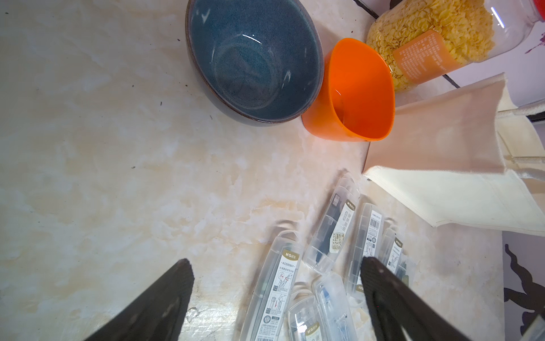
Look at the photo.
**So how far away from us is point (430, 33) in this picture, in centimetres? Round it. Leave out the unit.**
26

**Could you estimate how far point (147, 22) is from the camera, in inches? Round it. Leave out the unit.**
8

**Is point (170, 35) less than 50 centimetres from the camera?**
yes

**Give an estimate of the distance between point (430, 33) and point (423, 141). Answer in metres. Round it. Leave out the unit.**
0.14

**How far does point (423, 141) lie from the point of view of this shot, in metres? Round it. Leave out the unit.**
0.26

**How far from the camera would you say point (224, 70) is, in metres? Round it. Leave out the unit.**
0.22

